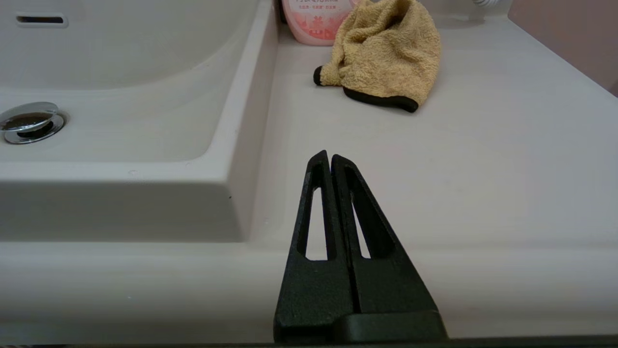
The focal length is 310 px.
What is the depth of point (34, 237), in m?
0.196
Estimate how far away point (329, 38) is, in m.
0.408
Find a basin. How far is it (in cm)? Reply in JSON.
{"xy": [151, 68], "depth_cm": 42.8}
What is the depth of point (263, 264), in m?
0.191
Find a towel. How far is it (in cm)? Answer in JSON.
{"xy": [383, 64], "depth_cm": 32.4}
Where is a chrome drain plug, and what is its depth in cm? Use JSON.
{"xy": [33, 121], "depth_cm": 37.2}
